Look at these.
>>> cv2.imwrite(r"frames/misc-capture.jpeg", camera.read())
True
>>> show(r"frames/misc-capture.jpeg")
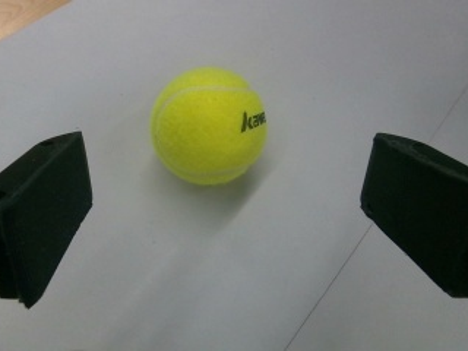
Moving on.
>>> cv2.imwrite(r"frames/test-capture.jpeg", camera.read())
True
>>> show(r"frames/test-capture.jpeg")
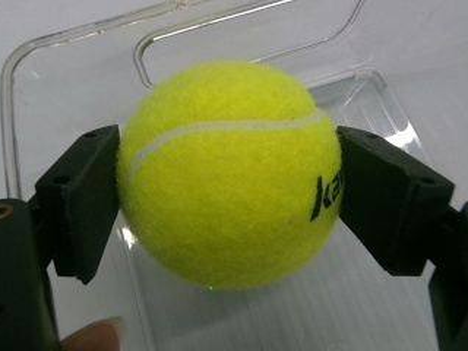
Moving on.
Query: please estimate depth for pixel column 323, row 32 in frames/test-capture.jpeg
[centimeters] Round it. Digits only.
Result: 18
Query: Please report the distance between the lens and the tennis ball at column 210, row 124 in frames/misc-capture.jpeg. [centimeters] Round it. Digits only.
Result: 15
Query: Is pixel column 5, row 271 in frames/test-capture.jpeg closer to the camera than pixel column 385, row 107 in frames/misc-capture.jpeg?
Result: yes
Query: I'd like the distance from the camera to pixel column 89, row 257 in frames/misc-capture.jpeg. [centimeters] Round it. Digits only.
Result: 17
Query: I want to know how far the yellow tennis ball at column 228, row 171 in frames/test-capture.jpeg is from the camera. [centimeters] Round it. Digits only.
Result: 6
